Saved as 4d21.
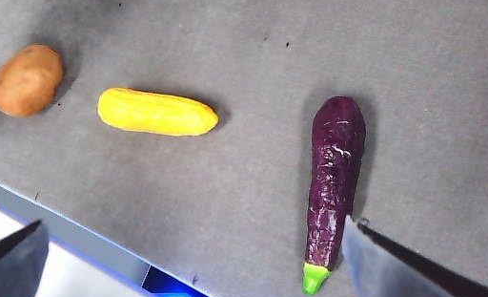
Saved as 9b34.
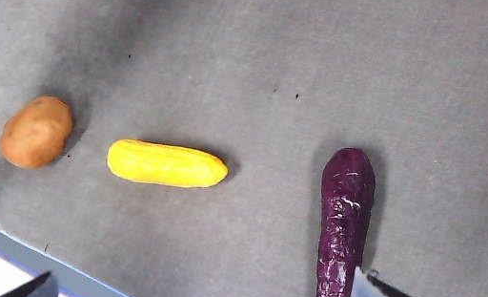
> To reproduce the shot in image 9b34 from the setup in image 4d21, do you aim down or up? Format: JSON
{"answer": "up"}
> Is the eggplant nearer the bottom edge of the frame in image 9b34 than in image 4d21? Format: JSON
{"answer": "yes"}
